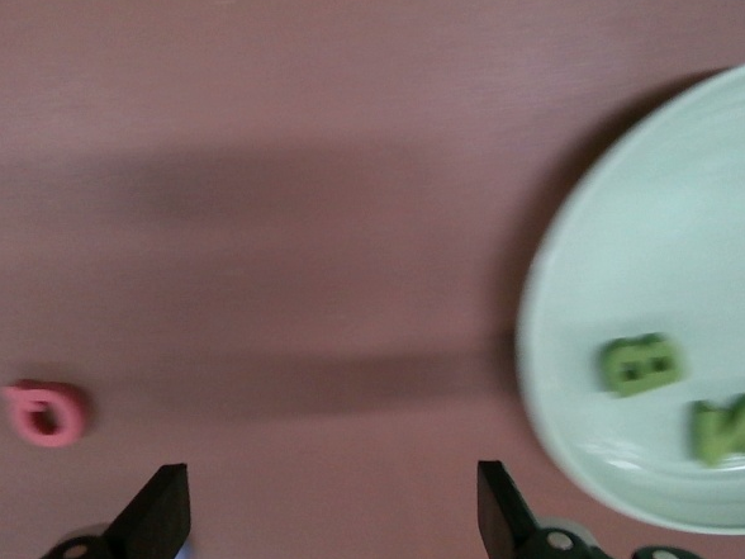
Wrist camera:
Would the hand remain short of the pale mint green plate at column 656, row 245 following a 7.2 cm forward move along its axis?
No.

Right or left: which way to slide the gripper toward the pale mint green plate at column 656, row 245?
Right.

